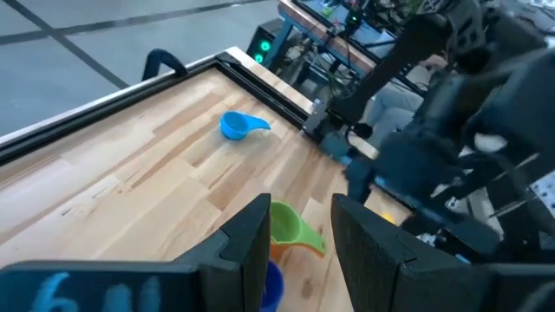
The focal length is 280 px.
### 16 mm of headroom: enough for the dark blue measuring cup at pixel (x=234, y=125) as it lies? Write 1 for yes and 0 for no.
0

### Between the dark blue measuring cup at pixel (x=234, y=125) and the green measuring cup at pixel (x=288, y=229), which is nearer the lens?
The green measuring cup

